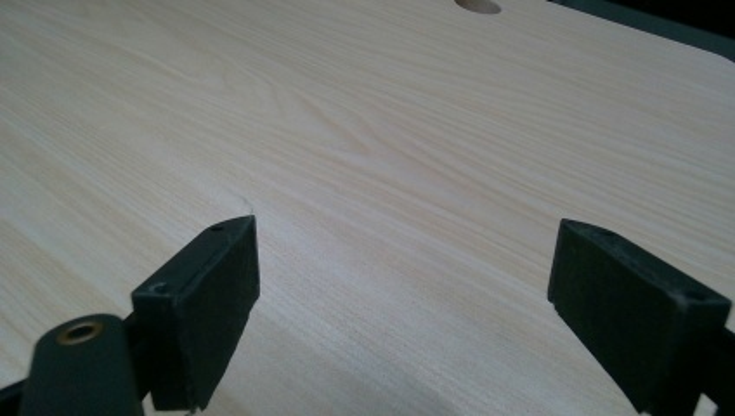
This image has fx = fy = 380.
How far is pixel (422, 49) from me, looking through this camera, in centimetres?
roughly 30.2 centimetres
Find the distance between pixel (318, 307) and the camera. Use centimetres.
roughly 14.6 centimetres
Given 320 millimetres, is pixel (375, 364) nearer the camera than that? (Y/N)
Y
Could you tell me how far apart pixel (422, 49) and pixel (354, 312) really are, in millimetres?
roughly 234 millimetres
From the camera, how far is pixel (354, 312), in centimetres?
roughly 14.6 centimetres
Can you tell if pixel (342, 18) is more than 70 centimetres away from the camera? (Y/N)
N
